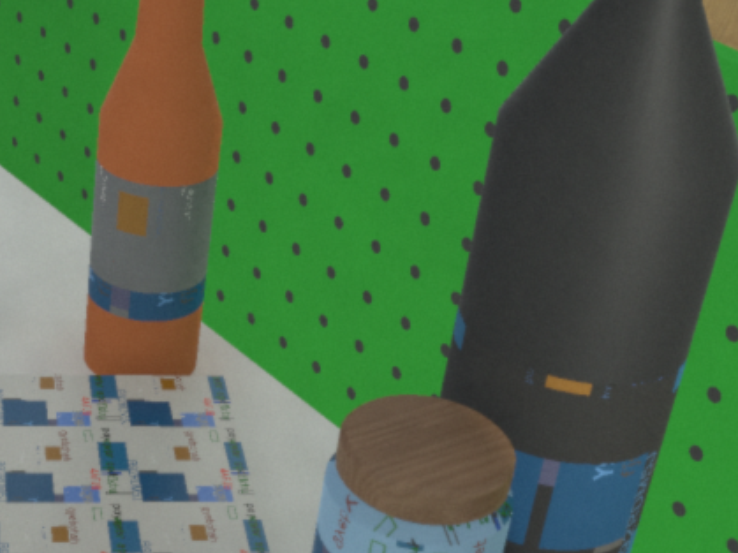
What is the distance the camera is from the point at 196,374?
0.824m

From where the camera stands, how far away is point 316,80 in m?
1.165

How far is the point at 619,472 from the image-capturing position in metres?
0.591

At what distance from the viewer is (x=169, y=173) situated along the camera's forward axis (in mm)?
749

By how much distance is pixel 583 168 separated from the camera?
53.3cm

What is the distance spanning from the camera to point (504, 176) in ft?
1.828

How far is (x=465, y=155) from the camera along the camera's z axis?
3.493 ft

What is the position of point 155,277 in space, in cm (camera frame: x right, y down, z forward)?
(-10.5, 0.0, 77.4)

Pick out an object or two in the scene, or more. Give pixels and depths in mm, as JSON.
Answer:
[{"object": "bottle", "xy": [155, 187], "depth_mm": 751}]

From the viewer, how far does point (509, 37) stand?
101.3 centimetres
